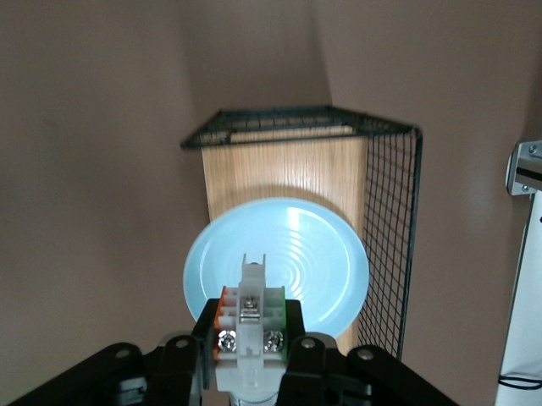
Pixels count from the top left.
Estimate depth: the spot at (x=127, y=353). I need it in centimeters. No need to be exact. 11 cm
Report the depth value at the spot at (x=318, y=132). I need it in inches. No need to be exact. 12 in
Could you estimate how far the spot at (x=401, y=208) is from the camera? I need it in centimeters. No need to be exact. 50 cm
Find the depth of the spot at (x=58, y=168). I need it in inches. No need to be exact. 18 in
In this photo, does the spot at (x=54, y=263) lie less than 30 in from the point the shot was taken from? yep
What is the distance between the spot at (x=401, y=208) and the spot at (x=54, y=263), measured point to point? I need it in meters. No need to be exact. 0.54 m
